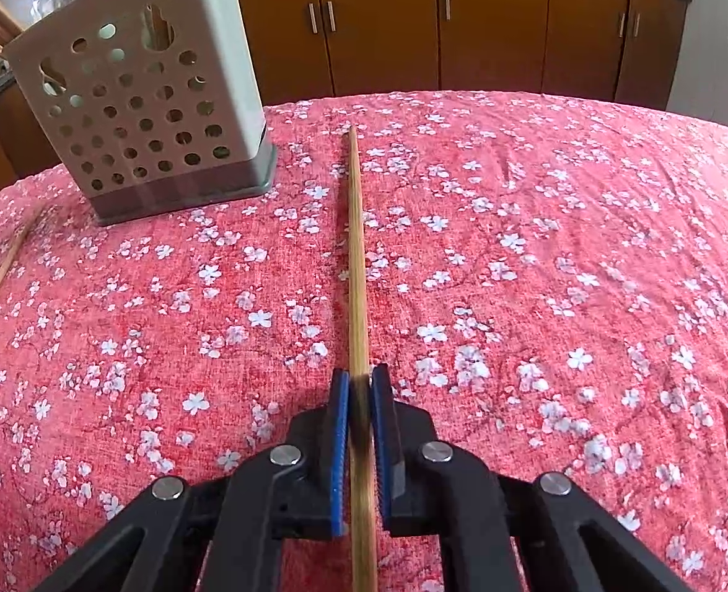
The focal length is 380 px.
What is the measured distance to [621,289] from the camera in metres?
0.15

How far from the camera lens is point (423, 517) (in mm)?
62

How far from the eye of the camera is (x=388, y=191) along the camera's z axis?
0.20 meters

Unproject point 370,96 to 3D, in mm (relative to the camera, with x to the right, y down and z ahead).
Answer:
(5, -163, 284)

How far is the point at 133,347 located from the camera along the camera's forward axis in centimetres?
15.0

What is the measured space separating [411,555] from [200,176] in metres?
0.21

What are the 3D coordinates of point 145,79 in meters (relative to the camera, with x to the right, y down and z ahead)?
(-0.107, -0.106, 0.144)

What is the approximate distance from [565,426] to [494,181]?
140 millimetres

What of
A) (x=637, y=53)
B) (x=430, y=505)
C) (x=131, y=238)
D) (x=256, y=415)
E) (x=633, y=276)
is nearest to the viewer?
(x=430, y=505)

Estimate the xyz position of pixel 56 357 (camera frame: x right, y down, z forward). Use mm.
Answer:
(-159, 33, 148)

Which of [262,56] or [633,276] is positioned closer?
[633,276]

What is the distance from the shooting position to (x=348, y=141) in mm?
236

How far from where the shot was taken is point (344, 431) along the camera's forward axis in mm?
86

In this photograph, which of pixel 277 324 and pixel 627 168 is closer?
pixel 277 324

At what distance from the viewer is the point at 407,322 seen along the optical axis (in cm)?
14.8

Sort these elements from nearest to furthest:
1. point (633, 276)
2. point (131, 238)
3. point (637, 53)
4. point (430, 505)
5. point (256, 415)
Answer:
point (430, 505)
point (256, 415)
point (633, 276)
point (131, 238)
point (637, 53)

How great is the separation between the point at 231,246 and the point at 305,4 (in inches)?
46.10

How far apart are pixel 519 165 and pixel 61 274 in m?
0.30

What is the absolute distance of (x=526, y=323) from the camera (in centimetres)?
14.2

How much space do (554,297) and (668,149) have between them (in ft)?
0.74

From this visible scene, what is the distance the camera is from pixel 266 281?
0.17 meters

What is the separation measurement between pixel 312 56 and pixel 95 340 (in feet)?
4.08

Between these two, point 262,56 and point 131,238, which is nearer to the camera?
point 131,238
